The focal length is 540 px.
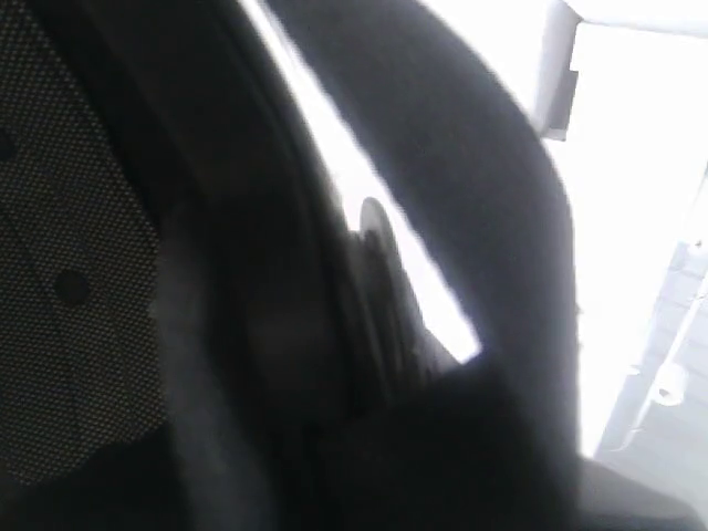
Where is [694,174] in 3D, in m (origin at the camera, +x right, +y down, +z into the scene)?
(0.810, -0.158, 1.303)

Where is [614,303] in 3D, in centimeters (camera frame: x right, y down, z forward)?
(79.5, 19.0, 166.4)

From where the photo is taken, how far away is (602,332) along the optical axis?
70.31 inches

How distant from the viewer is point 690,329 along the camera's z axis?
6.001 ft

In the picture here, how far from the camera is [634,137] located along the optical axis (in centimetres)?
129.9

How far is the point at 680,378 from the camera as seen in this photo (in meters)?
1.96

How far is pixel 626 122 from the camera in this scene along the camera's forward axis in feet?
4.23

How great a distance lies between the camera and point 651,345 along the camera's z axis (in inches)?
74.31

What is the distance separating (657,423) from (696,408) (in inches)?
5.88

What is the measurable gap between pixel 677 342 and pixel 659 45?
114.5cm

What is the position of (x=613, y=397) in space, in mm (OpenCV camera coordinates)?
(953, 571, 2005)

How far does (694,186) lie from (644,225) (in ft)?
0.50

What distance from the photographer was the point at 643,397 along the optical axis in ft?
6.74

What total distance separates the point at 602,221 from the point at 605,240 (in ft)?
0.21

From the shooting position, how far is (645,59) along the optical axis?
1.18m

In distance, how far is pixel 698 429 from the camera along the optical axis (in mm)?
2188
